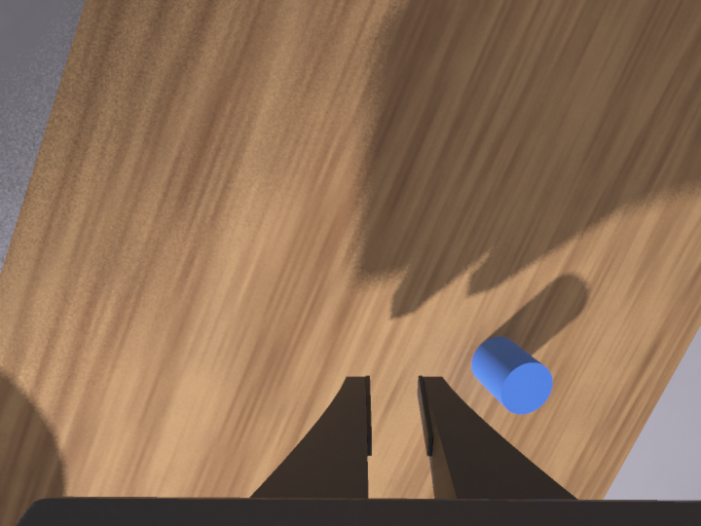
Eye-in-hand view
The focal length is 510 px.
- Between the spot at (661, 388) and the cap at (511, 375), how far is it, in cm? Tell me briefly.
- Best guess: 8.8 centimeters.
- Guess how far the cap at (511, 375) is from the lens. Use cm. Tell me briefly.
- Roughly 16.0 centimeters from the viewpoint.
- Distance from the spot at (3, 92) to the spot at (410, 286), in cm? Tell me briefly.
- That's roughly 12.3 centimeters.
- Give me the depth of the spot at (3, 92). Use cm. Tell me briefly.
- That's 12.7 centimeters.
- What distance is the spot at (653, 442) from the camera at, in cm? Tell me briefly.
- That's 21.4 centimeters.
